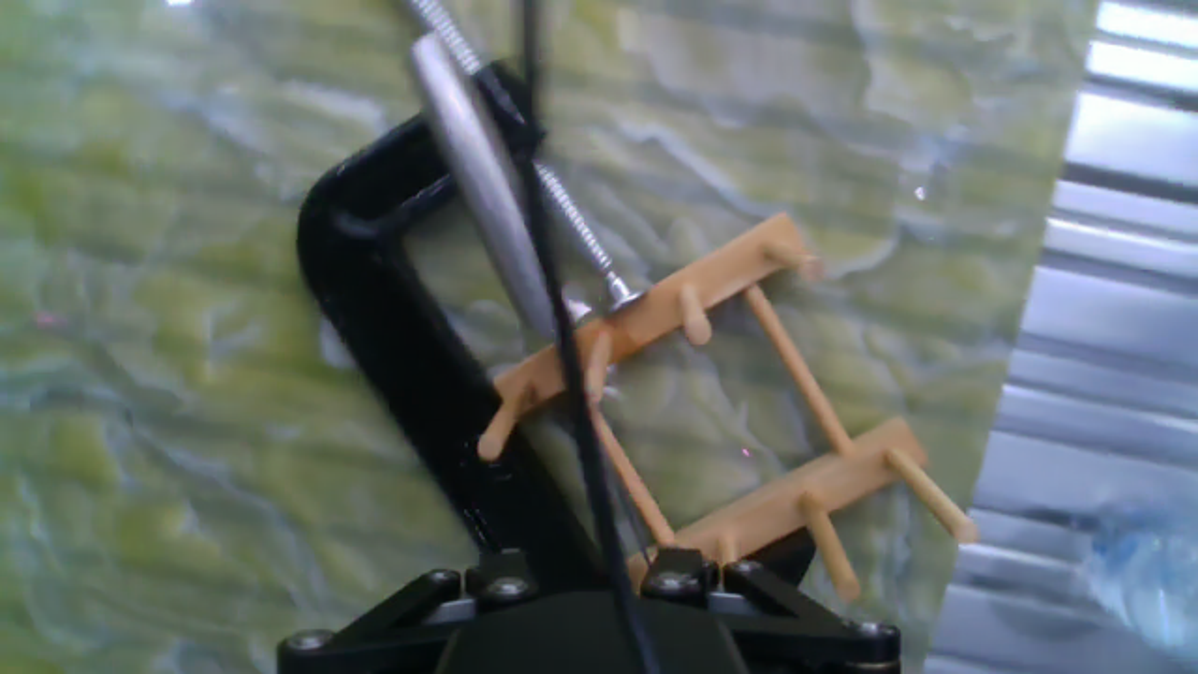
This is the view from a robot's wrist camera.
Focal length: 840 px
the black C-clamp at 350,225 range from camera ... 15 in
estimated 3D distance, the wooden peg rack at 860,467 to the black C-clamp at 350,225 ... 10 in
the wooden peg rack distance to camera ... 15 in
